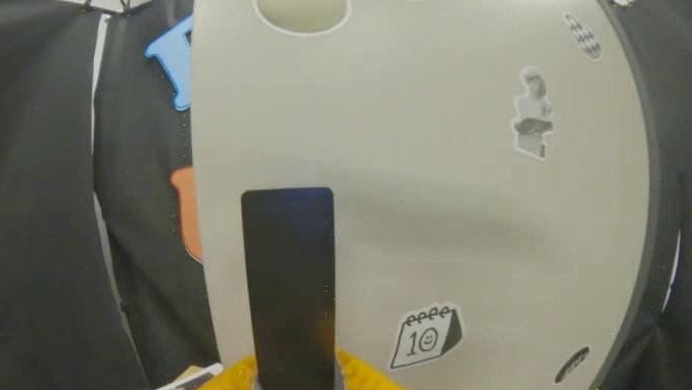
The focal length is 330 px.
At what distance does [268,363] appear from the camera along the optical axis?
0.348ft

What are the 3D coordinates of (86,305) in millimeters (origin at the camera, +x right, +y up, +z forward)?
(-709, -333, 670)

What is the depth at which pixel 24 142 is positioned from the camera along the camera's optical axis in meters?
0.578

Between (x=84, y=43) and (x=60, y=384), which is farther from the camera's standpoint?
(x=84, y=43)

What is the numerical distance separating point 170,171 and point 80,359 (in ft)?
2.244

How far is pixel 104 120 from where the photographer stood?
0.767 m

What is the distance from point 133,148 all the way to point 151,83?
22.0 centimetres

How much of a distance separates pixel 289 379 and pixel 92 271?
91.9cm

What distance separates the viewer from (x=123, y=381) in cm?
69.9

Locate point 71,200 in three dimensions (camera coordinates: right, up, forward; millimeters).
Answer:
(-740, 11, 690)

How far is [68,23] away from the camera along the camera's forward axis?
0.664 metres

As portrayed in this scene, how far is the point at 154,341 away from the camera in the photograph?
756 mm

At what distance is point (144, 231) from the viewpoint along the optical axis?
2.455ft

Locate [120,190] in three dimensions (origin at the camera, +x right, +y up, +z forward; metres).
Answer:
(-0.601, 0.030, 0.757)

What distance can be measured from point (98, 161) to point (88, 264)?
34.3 cm

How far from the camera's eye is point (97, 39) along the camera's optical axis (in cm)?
77.7

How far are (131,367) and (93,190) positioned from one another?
641 millimetres

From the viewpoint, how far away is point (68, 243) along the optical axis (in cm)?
66.6

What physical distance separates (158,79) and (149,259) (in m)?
0.569
